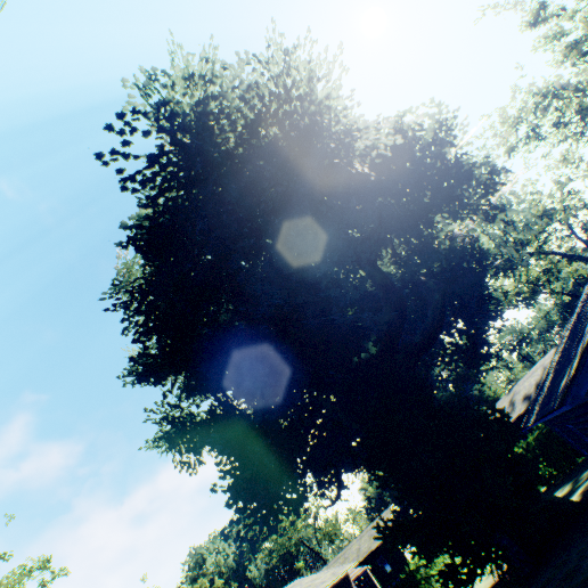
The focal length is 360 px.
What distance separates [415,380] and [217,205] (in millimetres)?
12459

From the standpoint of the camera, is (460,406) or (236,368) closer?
(460,406)

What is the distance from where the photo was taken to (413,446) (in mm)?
17669

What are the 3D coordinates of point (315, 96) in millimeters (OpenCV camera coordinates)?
(623, -6118, 11404)

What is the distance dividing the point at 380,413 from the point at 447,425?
326 cm

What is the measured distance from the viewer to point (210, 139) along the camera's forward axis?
1416 centimetres

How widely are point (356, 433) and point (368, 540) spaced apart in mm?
33184

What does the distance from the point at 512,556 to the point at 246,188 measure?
18.7 meters

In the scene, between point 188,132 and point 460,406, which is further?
point 460,406

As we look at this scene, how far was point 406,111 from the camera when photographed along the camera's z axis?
1985cm

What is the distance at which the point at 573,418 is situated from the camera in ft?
43.0

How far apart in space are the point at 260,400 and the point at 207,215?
33.8ft

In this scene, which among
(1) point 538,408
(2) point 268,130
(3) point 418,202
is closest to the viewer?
(1) point 538,408

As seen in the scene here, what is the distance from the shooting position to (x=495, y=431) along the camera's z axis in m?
15.6

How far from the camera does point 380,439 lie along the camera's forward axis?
58.3 ft

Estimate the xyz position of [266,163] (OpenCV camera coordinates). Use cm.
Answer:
(-89, -403, 1129)

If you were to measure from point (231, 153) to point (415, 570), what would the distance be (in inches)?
923

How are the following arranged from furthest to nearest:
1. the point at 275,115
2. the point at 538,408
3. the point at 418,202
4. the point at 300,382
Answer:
the point at 300,382
the point at 418,202
the point at 275,115
the point at 538,408

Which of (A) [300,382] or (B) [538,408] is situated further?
(A) [300,382]

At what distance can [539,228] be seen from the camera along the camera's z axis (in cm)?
3383

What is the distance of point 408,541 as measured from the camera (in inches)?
612

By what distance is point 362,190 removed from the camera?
773 inches

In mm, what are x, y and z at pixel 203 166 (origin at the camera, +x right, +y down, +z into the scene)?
(-3713, -5162, 14769)
